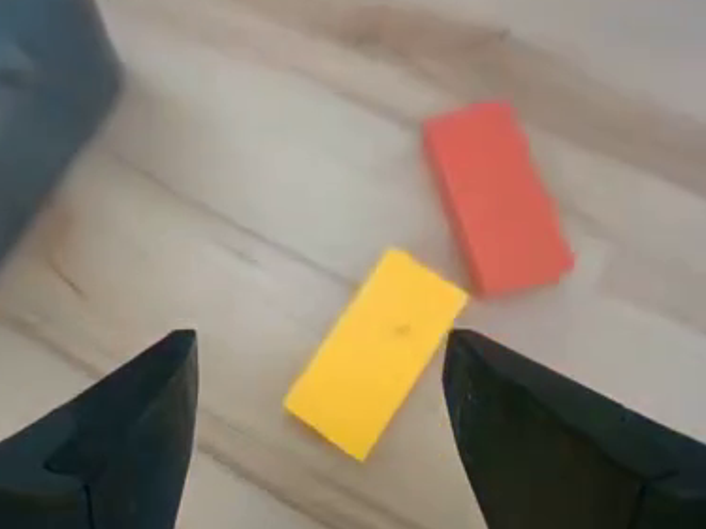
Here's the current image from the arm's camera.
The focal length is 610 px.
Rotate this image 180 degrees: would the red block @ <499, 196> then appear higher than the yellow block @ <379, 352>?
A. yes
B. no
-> B
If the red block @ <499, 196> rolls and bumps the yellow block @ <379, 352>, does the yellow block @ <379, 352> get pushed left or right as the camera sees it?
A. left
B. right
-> A
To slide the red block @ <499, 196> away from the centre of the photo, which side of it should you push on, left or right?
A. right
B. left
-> B
